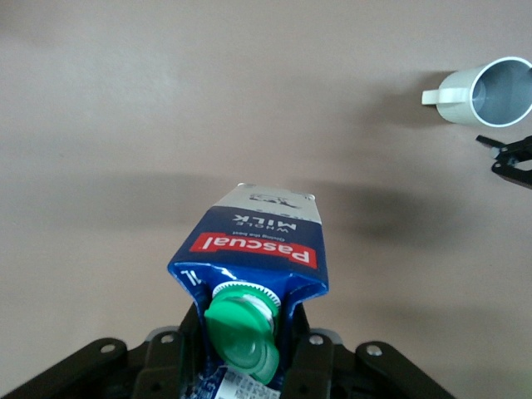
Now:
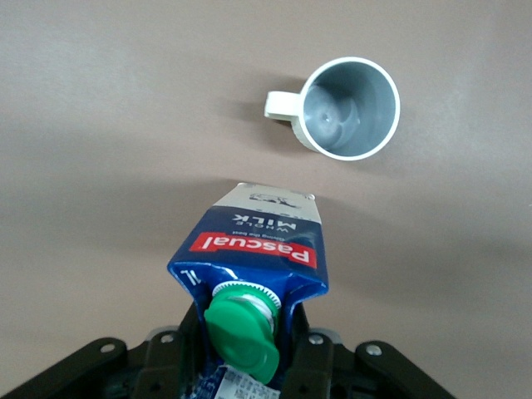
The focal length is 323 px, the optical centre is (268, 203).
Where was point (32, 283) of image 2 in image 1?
hidden
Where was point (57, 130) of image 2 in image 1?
[271, 134]
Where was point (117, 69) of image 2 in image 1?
[311, 85]
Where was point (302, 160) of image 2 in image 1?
[444, 130]
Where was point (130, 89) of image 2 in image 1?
[320, 98]
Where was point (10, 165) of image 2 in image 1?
[240, 162]
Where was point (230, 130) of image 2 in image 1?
[392, 116]
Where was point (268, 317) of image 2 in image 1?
moved
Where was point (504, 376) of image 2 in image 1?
out of view
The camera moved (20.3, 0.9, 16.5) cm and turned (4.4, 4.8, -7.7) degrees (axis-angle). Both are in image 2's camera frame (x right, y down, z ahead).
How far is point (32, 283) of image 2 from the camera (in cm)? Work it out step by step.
Same point in image 1: hidden, so can't triangulate
Depth by eye: about 37.9 cm
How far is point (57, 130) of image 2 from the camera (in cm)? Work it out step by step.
Same point in image 1: (271, 134)
Lens distortion: small
Without the rotation = (271, 134) rotated by (-4.4, -4.8, 7.7) degrees = (252, 159)
Parallax in x = 252 - 57 = 195 px
Pixels from centre = 252 - 268 = -16 px
Depth = (focal length * move right - pixels from centre * move ahead) / parallax = (323 * 20.3 - (-16) * 16.5) / 195 = (6556.9 - (-264)) / 195 = 6820.9 / 195 = 35.0 cm
